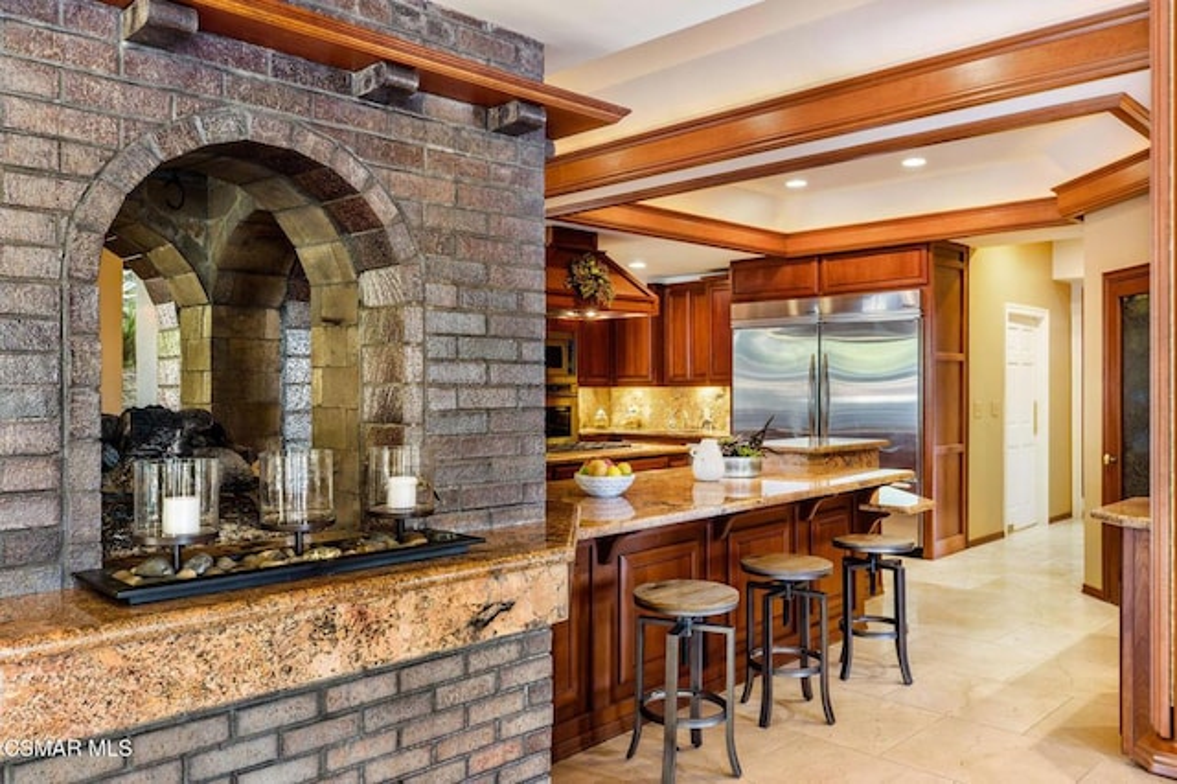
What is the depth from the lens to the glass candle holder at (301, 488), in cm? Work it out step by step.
Edges: (297, 446), (297, 529)
True size parallel to the image plane ~ 20.3 cm
Size in the image = 529 - 446 = 83 px
Focal length ~ 890 px
Depth = focal length * true size / size in the image = 890 * 20.3 / 83 = 217.7 cm
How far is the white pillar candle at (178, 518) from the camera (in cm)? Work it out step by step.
Edges: (181, 495), (181, 535)
True size parallel to the image plane ~ 8.7 cm
Size in the image = 535 - 495 = 40 px
Depth = focal length * true size / size in the image = 890 * 8.7 / 40 = 193.6 cm
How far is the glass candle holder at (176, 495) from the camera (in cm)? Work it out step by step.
Edges: (175, 456), (175, 544)
True size parallel to the image plane ~ 19.4 cm
Size in the image = 544 - 456 = 88 px
Depth = focal length * true size / size in the image = 890 * 19.4 / 88 = 196.2 cm
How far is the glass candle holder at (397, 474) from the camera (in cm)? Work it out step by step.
Edges: (396, 444), (396, 513)
True size parallel to the image plane ~ 18.3 cm
Size in the image = 513 - 444 = 69 px
Depth = focal length * true size / size in the image = 890 * 18.3 / 69 = 236.0 cm
